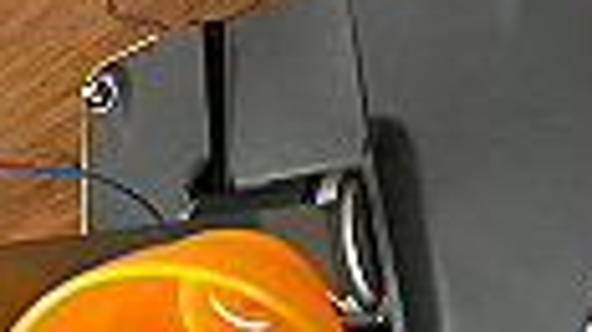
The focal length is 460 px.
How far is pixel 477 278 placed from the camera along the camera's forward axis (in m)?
0.38

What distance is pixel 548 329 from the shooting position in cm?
35.8

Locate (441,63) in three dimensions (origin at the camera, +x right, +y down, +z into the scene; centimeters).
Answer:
(13.0, -9.2, 42.7)

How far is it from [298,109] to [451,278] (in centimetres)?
24.7

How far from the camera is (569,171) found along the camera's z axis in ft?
1.22

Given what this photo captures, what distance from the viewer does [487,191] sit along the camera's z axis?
0.39 metres

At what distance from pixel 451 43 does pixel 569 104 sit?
4.26 inches

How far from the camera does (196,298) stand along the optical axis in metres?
0.16

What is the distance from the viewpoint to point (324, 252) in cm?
34.2

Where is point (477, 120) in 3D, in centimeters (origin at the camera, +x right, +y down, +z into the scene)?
(15.4, -3.9, 40.6)

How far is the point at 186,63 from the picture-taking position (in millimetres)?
580

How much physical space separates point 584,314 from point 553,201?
0.277ft

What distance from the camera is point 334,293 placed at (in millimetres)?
350

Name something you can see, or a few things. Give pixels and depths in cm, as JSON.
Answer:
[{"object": "yellow bowl", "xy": [170, 329], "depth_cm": 15.6}]

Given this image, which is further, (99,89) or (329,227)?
(99,89)

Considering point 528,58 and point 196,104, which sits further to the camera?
point 196,104

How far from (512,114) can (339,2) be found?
236 mm

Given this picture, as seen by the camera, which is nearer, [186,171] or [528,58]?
[528,58]
